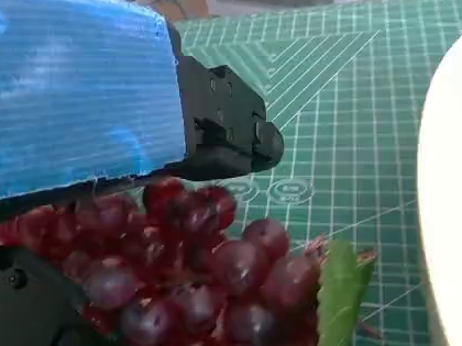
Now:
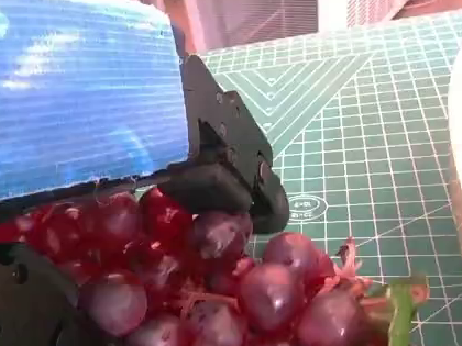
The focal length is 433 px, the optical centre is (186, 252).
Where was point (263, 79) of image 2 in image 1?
[265, 54]
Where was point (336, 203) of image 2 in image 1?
[321, 189]
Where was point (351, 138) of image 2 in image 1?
[343, 124]
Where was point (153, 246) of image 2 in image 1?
[150, 232]
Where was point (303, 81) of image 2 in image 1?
[303, 59]
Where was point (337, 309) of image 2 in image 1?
moved
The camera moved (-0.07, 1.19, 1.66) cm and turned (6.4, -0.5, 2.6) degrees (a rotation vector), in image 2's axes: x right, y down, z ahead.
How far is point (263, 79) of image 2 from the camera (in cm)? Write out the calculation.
Same point in image 1: (265, 54)
Lens distortion: small
Without the rotation = (265, 54) rotated by (-6.4, 0.5, -2.6) degrees = (258, 106)
Disparity in y = 106 - 79 = 27 px
Pixels from centre = 106 - 252 = -146 px
Depth = (focal length * move down - pixels from centre * move ahead) / disparity = (433 * 1.19 - (-146) * 1.66) / 27 = (515.27 - (-242.36)) / 27 = 757.63 / 27 = 28.1 cm
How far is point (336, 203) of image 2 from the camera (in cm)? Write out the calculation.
Same point in image 1: (321, 189)
Lens distortion: small
Without the rotation = (321, 189) rotated by (-6.4, 0.5, -2.6) degrees = (322, 232)
Disparity in y = 232 - 203 = 29 px
Pixels from centre = 232 - 252 = -20 px
Depth = (focal length * move down - pixels from centre * move ahead) / disparity = (433 * 1.19 - (-20) * 1.66) / 29 = (515.27 - (-33.2)) / 29 = 548.47 / 29 = 18.9 cm
